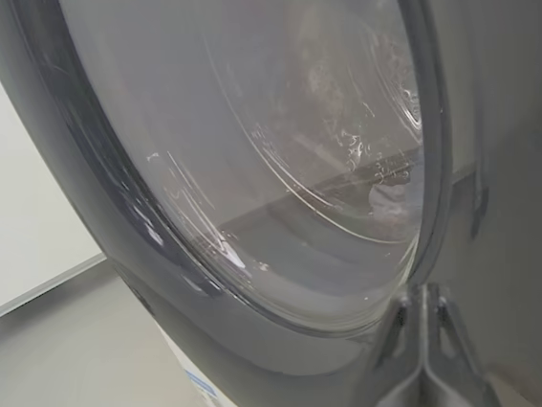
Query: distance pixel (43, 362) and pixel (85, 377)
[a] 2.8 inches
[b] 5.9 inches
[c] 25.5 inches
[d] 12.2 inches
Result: b
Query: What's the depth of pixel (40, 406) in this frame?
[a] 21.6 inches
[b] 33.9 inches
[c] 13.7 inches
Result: b
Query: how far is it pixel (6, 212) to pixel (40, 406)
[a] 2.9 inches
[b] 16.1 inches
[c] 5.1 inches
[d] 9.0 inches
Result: b
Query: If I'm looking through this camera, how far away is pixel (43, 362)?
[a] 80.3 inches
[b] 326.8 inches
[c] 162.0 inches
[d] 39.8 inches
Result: d
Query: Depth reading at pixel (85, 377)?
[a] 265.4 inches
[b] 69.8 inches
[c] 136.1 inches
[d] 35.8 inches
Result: d
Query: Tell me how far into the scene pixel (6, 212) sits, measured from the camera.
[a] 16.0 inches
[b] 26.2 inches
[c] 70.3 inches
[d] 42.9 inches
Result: d
